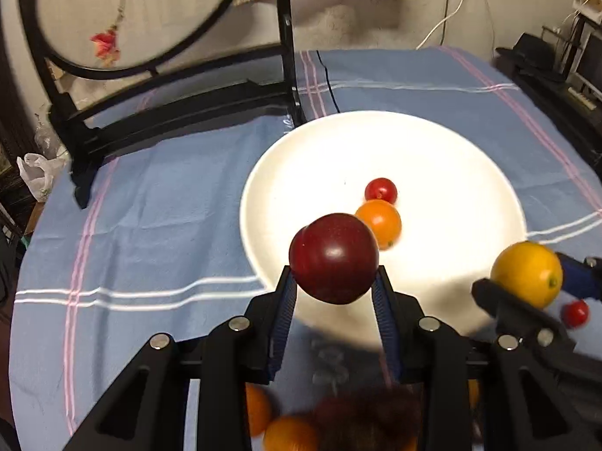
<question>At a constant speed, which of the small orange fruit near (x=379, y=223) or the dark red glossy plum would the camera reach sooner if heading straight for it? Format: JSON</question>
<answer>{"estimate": "the dark red glossy plum"}</answer>
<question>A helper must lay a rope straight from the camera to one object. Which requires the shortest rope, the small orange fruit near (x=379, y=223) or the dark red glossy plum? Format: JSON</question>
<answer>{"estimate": "the dark red glossy plum"}</answer>
